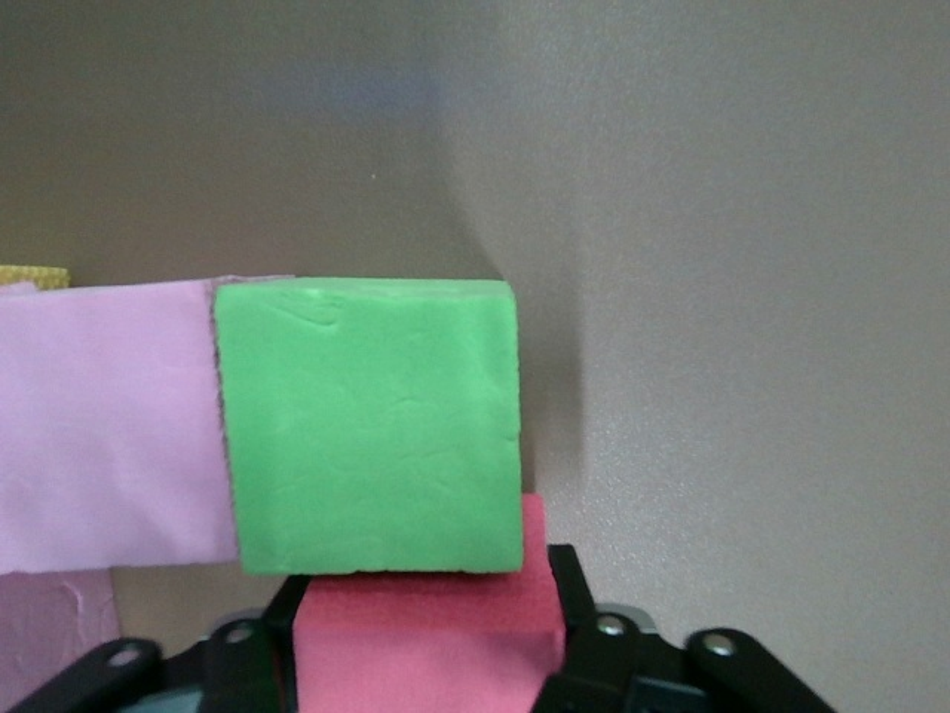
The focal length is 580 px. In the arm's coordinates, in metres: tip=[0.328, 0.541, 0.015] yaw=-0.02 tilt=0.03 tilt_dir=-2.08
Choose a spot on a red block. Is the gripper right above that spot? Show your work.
Red block: at (423, 624)
Where the gripper would land: (440, 568)
Gap right in the image ≈ 0.000 m
Gap up in the image ≈ 0.010 m, after correcting for the viewing angle (in raw pixels, the point is below the landing spot)
Image right, in the arm's axes = (cos(yaw), sin(yaw)) = (cos(-0.02), sin(-0.02)) = (1.000, -0.020)
Image up, in the arm's axes = (-sin(yaw), cos(yaw)) = (0.020, 1.000)
Move = gap right * image right + gap up * image up = 0.000 * (1.000, -0.020) + 0.010 * (0.020, 1.000) = (0.000, 0.010) m
Target = tip + move = (0.328, 0.541) + (0.000, 0.010) = (0.328, 0.551) m
Distance to move = sqrt(0.000^2 + 0.010^2) = 0.010 m
Lined up (within 0.02 m)? 0.010 < 0.02, so yes
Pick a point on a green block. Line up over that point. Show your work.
Green block: at (370, 424)
Where the gripper would land: (440, 568)
Gap right in the image ≈ -0.010 m
Gap up in the image ≈ 0.053 m
Image right, in the arm's axes = (cos(yaw), sin(yaw)) = (cos(-0.02), sin(-0.02)) = (1.000, -0.020)
Image up, in the arm's axes = (-sin(yaw), cos(yaw)) = (0.020, 1.000)
Move = gap right * image right + gap up * image up = -0.010 * (1.000, -0.020) + 0.053 * (0.020, 1.000) = (-0.009, 0.053) m
Target = tip + move = (0.328, 0.541) + (-0.009, 0.053) = (0.319, 0.594) m
Distance to move = sqrt((-0.009)^2 + 0.053^2) = 0.054 m
Lined up to begin with (within 0.02 m)? 0.054 >= 0.02, so no
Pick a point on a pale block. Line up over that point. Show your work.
Pale block: at (106, 430)
Where the gripper would land: (440, 568)
Gap right in the image ≈ -0.063 m
Gap up in the image ≈ 0.053 m
Image right, in the arm's axes = (cos(yaw), sin(yaw)) = (cos(-0.02), sin(-0.02)) = (1.000, -0.020)
Image up, in the arm's axes = (-sin(yaw), cos(yaw)) = (0.020, 1.000)
Move = gap right * image right + gap up * image up = -0.063 * (1.000, -0.020) + 0.053 * (0.020, 1.000) = (-0.062, 0.054) m
Target = tip + move = (0.328, 0.541) + (-0.062, 0.054) = (0.266, 0.595) m
Distance to move = sqrt((-0.062)^2 + 0.054^2) = 0.082 m
Lined up to begin with (within 0.02 m)? 0.082 >= 0.02, so no
